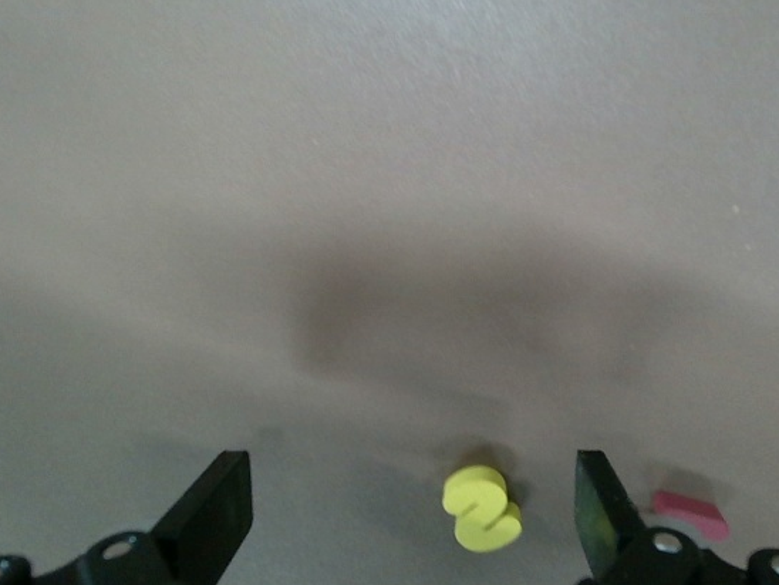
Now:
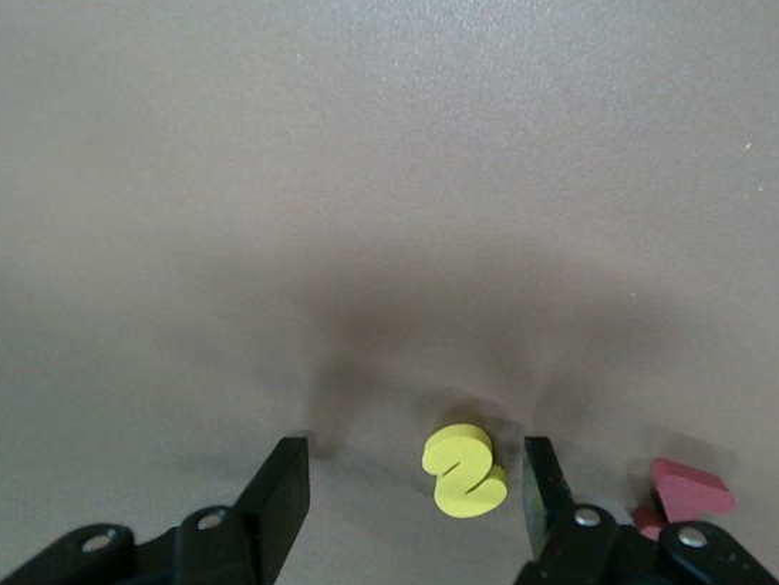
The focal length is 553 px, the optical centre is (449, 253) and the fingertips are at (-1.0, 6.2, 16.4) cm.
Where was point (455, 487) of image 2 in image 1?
[474, 525]
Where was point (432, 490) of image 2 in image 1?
[452, 528]
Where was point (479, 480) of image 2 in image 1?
[496, 517]
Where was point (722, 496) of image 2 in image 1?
[718, 525]
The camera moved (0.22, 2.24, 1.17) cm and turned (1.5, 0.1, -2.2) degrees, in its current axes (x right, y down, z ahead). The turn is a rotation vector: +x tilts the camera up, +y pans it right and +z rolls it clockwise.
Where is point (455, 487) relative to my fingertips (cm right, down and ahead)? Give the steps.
Match in image 1: (474, 525)
Lens distortion: small
With the camera's turn undone = (474, 525) rotated by (-1.5, -0.1, 2.2) degrees = (462, 544)
Disparity in y = 544 - 487 = 57 px
Pixels from centre = 544 - 253 = 291 px
Depth = (focal length × move down - pixels from centre × move ahead) / disparity = (553 × 2.24 - 291 × 1.17) / 57 = (1238.72 - 340.47) / 57 = 898.25 / 57 = 15.8 cm
Right of the camera = (x - centre x) × depth / focal length = (455 - 449) × 15.8 / 553 = 0.2 cm
Down from the camera = (y - centre y) × depth / focal length = (487 - 253) × 15.8 / 553 = 6.7 cm
Offset = (right, down, depth) - fingertips = (0.2, 6.7, 15.8) - (-1.0, 6.2, 16.4) = (1.2, 0.5, -0.6) cm
Between the fingers? yes
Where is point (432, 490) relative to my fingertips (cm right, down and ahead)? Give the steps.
Match in image 1: (452, 528)
Lens distortion: small
With the camera's turn undone = (452, 528) rotated by (-1.5, -0.1, 2.2) degrees = (440, 546)
Disparity in y = 546 - 490 = 56 px
Pixels from centre = 546 - 253 = 293 px
Depth = (focal length × move down - pixels from centre × move ahead) / disparity = (553 × 2.24 - 293 × 1.17) / 56 = (1238.72 - 342.81) / 56 = 895.91 / 56 = 16.0 cm
Right of the camera = (x - centre x) × depth / focal length = (432 - 449) × 16.0 / 553 = -0.5 cm
Down from the camera = (y - centre y) × depth / focal length = (490 - 253) × 16.0 / 553 = 6.9 cm
Offset = (right, down, depth) - fingertips = (-0.5, 6.9, 16.0) - (-1.0, 6.2, 16.4) = (0.5, 0.7, -0.4) cm
Between the fingers? yes
